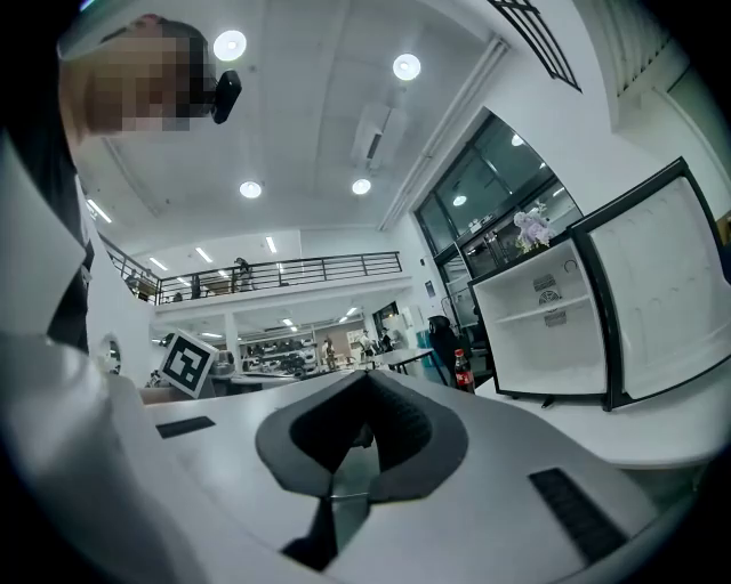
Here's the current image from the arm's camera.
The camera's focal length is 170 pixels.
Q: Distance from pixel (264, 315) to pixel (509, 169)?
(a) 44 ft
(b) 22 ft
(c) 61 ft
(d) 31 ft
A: (b) 22 ft
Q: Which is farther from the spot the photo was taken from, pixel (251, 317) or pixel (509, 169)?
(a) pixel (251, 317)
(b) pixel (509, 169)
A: (a) pixel (251, 317)
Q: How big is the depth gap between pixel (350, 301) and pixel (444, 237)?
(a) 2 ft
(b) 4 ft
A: (b) 4 ft
